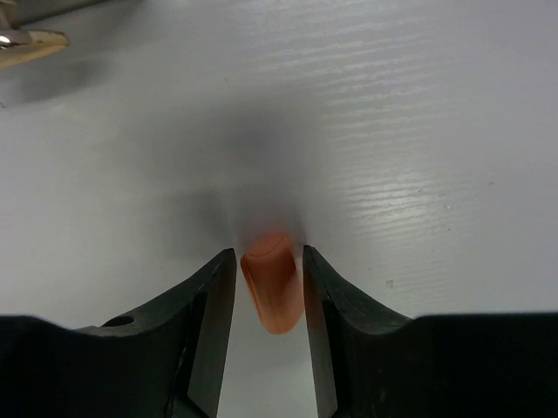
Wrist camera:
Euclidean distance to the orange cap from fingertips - 1.5 cm.
